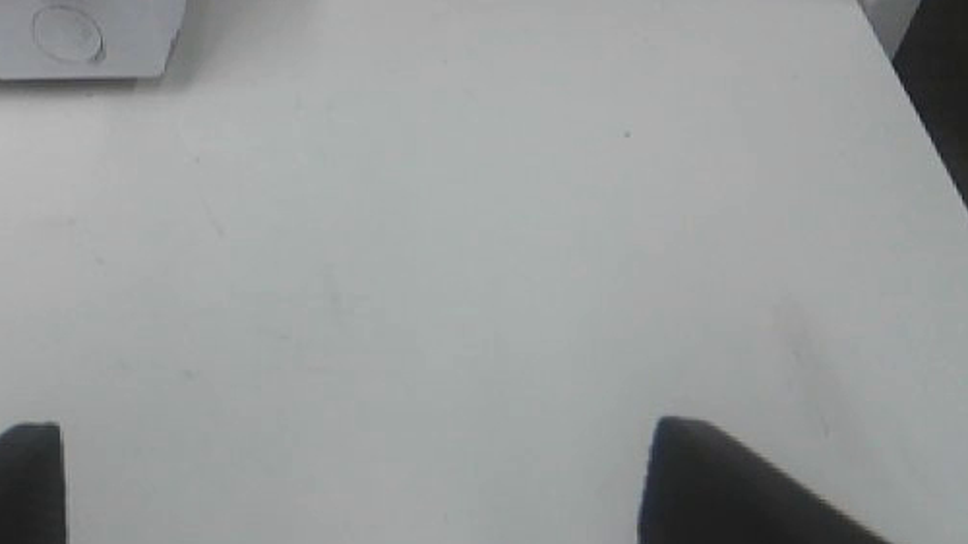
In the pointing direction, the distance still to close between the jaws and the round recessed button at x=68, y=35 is 16 inches.
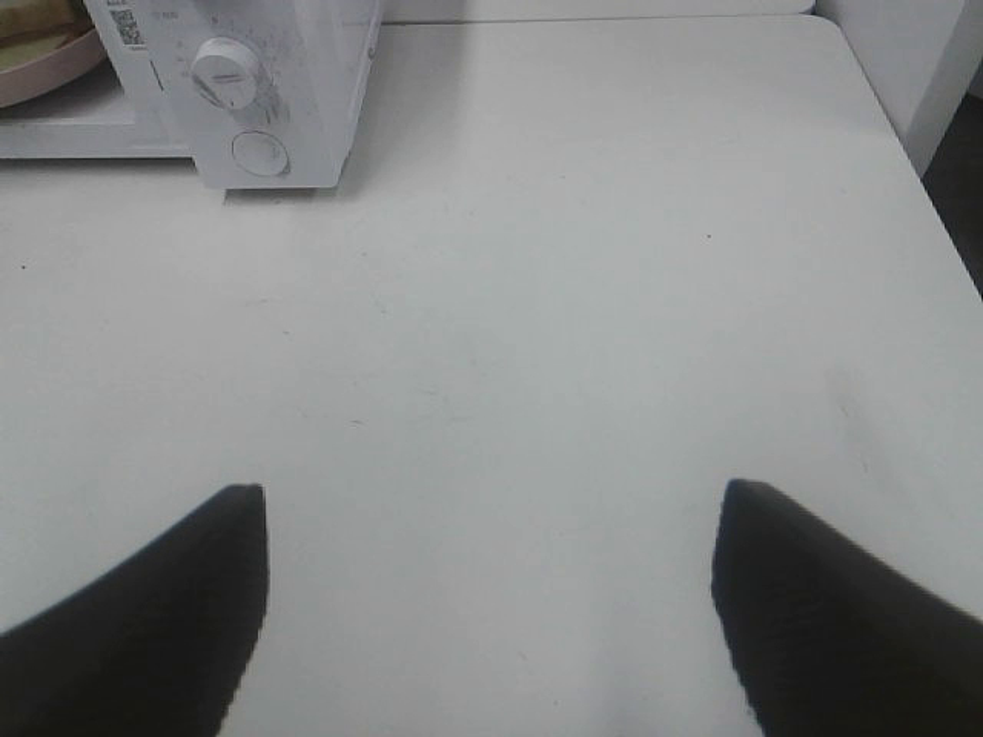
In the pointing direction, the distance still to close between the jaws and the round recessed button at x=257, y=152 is 16 inches.
